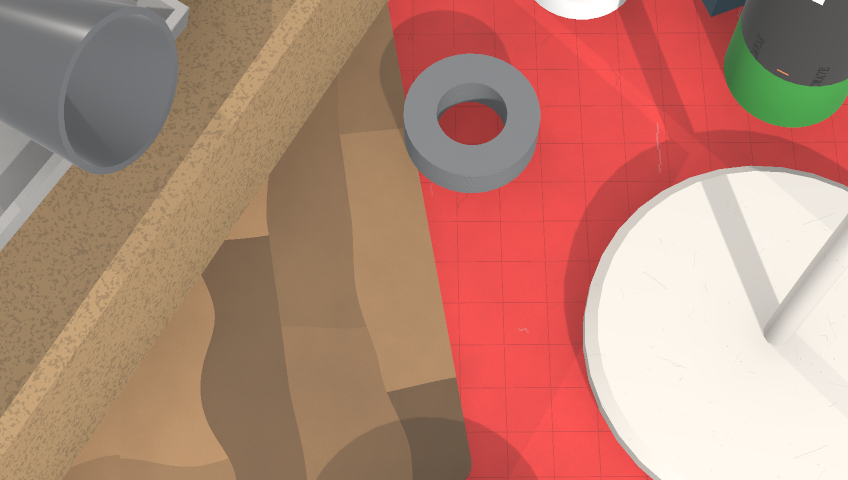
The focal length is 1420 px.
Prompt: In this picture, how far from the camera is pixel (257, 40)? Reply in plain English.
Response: Approximately 26.6 inches.

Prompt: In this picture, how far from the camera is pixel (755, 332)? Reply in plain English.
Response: Approximately 23.8 inches.

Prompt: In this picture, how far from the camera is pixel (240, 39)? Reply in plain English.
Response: Approximately 26.6 inches.

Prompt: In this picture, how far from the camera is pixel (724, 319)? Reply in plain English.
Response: Approximately 23.9 inches.

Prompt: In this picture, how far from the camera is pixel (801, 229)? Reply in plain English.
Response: Approximately 24.5 inches.

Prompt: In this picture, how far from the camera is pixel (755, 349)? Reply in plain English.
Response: Approximately 23.7 inches.

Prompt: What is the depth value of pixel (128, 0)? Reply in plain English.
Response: Maybe 25.6 inches.

